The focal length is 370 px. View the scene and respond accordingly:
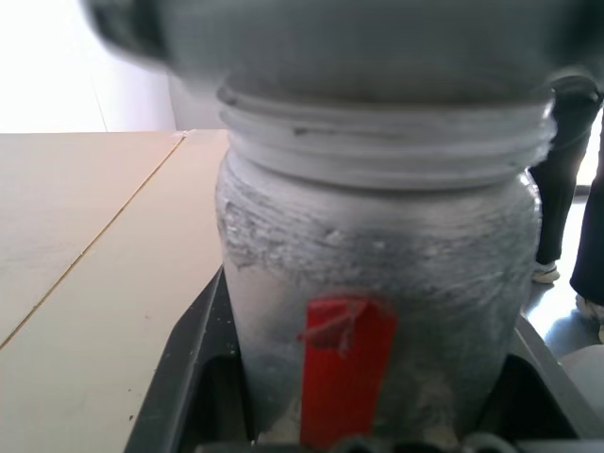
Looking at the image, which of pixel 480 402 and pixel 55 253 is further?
pixel 55 253

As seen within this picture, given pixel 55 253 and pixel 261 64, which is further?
pixel 55 253

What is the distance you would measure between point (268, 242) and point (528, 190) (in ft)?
0.146

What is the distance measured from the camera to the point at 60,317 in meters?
0.285

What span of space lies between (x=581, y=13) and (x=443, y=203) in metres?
0.034

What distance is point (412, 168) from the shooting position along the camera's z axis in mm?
53

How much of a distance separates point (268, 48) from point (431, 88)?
0.079ft

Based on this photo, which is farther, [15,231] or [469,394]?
[15,231]

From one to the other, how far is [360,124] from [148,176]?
53.0 cm

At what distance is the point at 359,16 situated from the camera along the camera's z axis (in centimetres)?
5.0

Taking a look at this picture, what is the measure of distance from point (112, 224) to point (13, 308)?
13.4 centimetres

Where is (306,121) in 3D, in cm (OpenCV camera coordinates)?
(0.0, -1.5, 5.3)

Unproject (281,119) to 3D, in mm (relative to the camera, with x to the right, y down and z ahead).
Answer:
(-3, -16, 54)

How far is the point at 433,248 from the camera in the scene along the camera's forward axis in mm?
57

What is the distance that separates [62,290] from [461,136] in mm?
354

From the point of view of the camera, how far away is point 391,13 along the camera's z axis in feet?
0.162

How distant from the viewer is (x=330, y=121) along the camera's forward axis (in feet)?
0.173

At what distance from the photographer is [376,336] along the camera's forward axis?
2.35 inches

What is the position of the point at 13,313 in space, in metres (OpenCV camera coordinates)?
(-0.231, 0.068, 0.290)

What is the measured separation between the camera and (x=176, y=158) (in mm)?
595

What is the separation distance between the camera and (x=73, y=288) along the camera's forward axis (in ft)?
1.036
